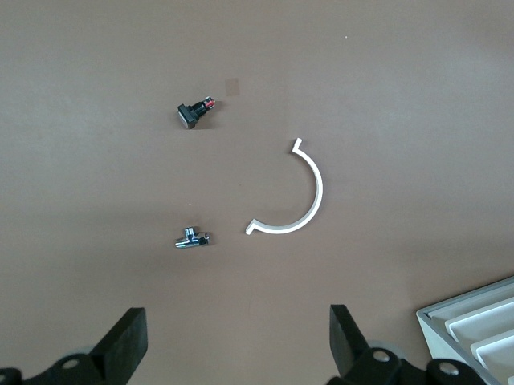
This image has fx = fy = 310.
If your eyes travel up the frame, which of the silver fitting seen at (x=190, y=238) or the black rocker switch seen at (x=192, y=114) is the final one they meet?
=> the black rocker switch
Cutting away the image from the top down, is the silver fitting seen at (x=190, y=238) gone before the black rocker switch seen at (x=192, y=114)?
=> no
